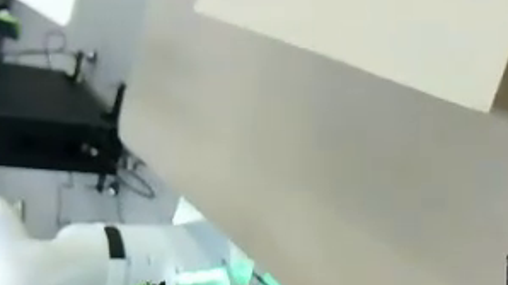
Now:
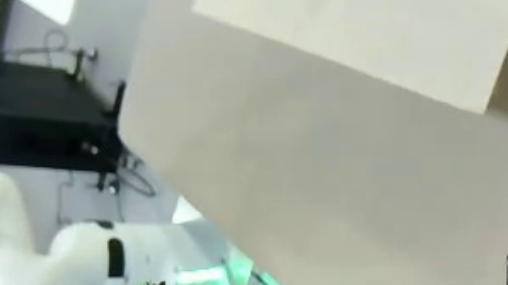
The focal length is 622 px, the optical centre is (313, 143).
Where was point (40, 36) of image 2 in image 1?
[39, 37]
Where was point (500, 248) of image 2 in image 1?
[500, 248]
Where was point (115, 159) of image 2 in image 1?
[114, 161]
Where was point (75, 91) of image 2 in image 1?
[75, 92]
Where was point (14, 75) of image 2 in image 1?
[13, 77]
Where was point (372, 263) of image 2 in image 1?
[374, 264]
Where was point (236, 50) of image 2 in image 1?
[237, 50]
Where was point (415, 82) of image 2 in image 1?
[419, 82]
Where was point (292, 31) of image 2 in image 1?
[294, 31]
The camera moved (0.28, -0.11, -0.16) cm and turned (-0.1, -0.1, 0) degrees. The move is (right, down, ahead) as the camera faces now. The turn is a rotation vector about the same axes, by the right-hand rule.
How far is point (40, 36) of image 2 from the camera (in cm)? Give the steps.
In image 1: (39, 37)
Lens distortion: too large to triangulate
Estimated depth: about 435.0 cm
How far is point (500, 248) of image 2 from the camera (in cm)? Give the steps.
In image 1: (500, 248)
Lens distortion: too large to triangulate
Estimated depth: about 43.8 cm
